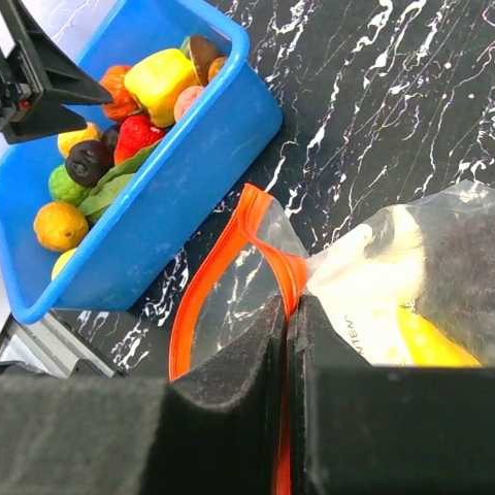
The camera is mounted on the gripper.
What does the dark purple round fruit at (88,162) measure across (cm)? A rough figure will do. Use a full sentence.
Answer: The width across the dark purple round fruit at (88,162) works out to 6 centimetres.
